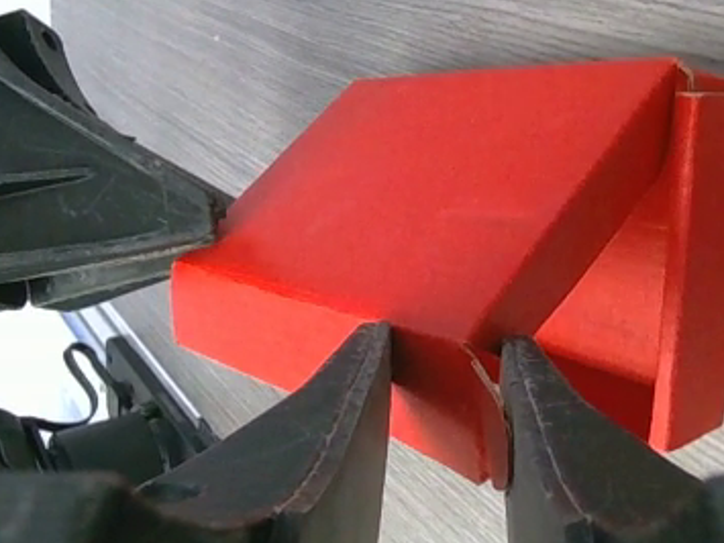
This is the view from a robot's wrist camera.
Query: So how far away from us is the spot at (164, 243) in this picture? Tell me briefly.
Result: The spot at (164, 243) sits about 0.213 m away.
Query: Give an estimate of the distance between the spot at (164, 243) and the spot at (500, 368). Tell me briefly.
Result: Around 0.113 m, point to point.
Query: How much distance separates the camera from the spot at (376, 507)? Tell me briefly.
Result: About 0.121 m from the camera.
